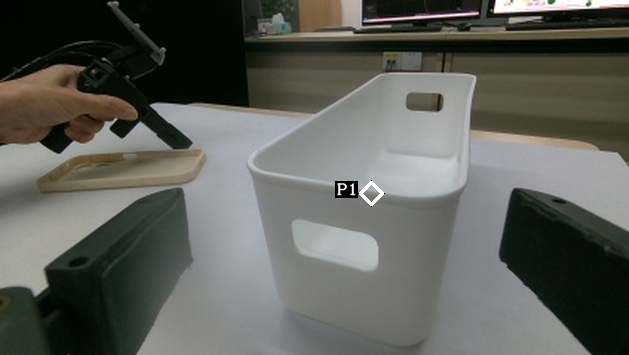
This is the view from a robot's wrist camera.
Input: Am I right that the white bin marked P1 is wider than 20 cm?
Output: No.
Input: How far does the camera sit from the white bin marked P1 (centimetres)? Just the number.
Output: 12.2
